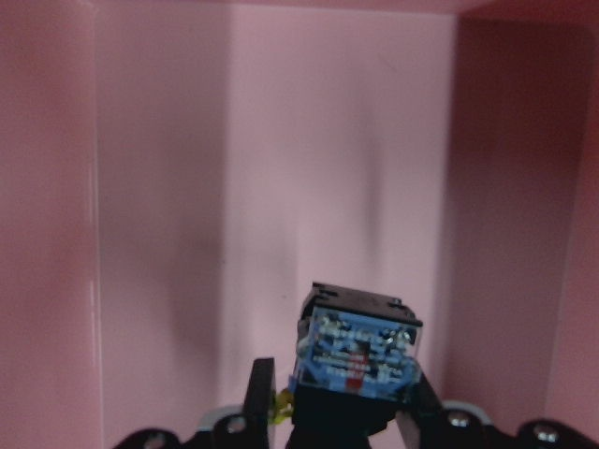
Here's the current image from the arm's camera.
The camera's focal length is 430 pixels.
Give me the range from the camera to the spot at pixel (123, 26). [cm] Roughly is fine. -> Approx. 18 centimeters.
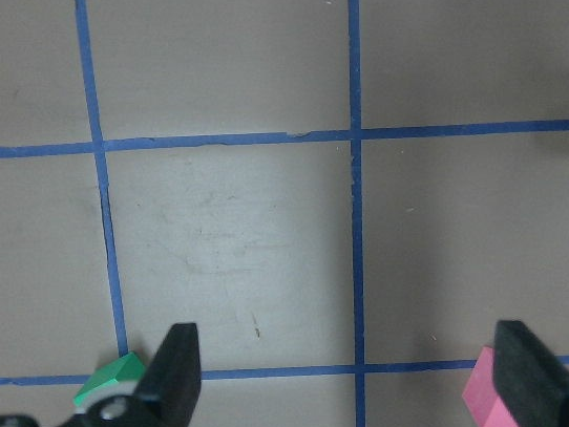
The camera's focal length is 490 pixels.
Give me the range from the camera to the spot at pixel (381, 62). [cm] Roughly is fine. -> Approx. 43 centimeters.
